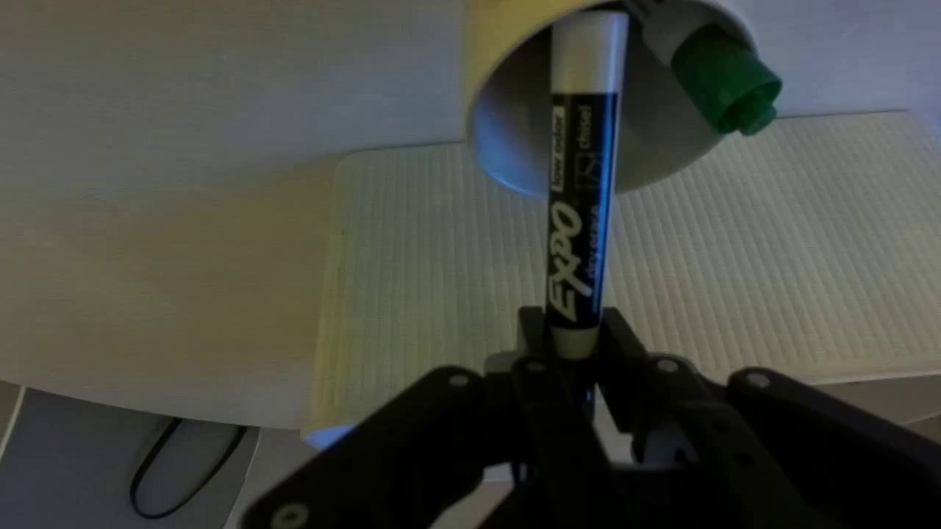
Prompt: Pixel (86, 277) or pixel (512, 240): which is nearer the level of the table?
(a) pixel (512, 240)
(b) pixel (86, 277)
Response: (b)

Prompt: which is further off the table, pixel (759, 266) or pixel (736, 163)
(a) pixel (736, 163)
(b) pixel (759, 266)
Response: (b)

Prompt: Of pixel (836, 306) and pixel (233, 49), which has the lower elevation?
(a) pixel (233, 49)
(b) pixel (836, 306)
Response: (a)

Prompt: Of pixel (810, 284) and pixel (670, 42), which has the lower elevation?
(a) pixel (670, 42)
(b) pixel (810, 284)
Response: (a)

